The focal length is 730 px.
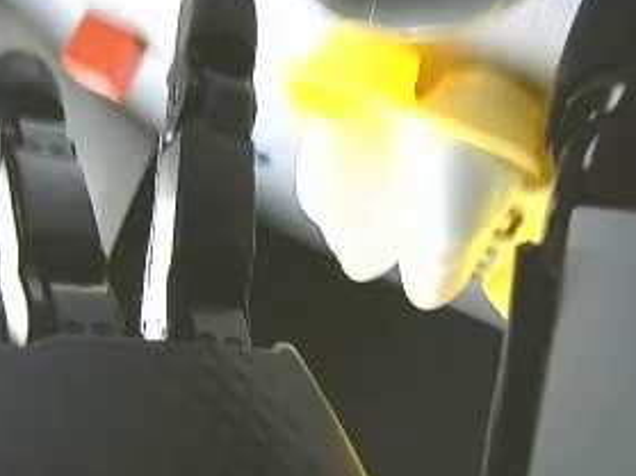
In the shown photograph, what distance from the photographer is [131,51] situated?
386 mm

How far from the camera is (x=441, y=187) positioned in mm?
248

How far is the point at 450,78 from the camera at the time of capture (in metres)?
0.256

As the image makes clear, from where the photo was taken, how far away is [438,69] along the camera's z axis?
26.0 centimetres
